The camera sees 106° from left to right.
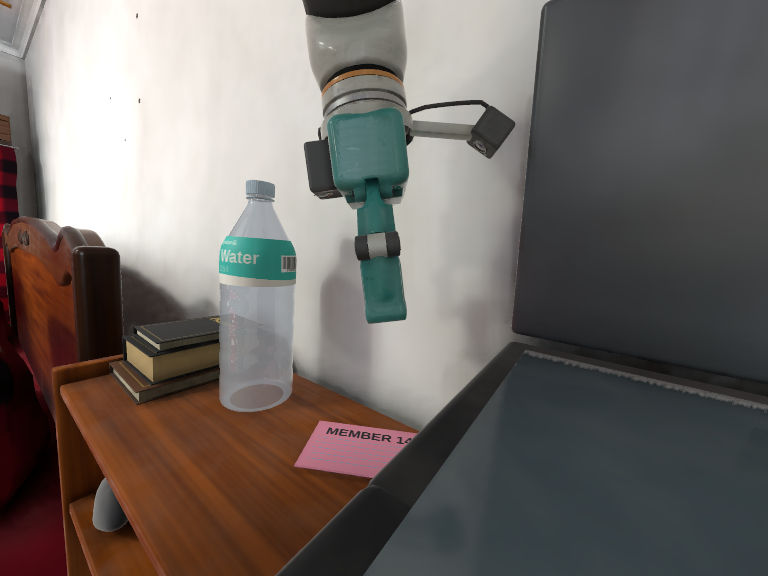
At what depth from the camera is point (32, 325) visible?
3.513ft

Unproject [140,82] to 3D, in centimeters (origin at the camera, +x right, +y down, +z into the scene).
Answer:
(-70.8, -59.8, 83.7)

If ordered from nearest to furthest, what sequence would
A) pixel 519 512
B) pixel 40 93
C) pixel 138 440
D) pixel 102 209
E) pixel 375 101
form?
pixel 519 512
pixel 375 101
pixel 138 440
pixel 102 209
pixel 40 93

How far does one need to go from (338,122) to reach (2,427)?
756mm

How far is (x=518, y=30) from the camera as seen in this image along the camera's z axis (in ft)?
0.906

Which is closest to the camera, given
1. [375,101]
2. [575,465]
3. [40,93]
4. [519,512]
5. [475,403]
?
[519,512]

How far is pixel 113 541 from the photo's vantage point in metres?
0.368

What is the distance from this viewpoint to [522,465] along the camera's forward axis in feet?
0.349

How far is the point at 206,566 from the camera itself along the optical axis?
18.8 cm

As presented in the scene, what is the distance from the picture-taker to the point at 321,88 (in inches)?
8.32

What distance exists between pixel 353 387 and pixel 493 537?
368 mm

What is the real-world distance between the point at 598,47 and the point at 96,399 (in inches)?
24.07

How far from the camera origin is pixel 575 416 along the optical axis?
143mm

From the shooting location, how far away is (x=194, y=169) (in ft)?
2.224

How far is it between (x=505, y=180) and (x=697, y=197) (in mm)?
144

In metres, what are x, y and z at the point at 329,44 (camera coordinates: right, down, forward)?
(-0.035, -0.158, 0.187)

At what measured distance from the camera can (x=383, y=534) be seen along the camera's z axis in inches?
3.05

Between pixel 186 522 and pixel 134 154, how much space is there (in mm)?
1110

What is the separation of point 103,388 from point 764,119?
673mm

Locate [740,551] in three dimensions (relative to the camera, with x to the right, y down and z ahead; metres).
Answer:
(0.098, 0.072, 0.079)

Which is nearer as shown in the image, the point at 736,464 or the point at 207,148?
the point at 736,464

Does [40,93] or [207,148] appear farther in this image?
[40,93]

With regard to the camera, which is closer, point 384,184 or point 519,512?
point 519,512
